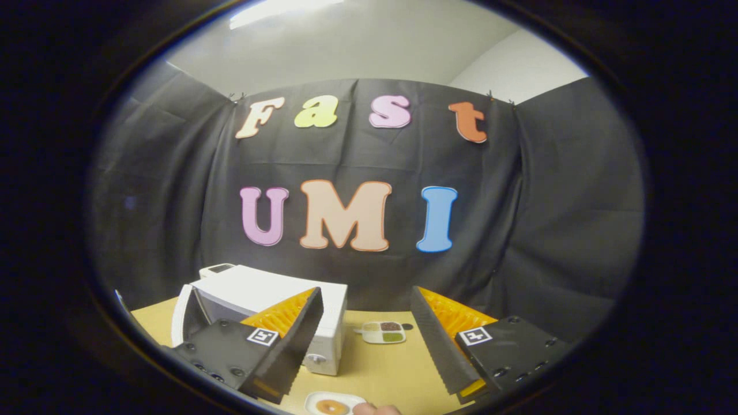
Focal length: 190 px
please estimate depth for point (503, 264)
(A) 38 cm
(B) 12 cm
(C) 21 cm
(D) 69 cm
(D)
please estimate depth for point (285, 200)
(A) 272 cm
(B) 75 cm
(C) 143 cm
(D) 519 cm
(B)
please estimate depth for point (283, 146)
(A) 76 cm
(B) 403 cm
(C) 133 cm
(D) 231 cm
(A)
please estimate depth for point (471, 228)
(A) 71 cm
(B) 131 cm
(A)
